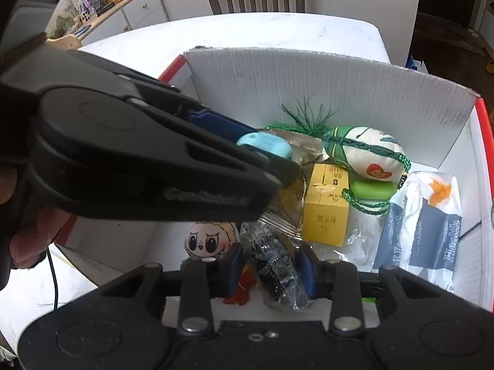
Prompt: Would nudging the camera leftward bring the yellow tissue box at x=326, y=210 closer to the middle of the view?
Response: no

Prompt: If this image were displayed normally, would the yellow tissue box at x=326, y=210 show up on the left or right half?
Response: right

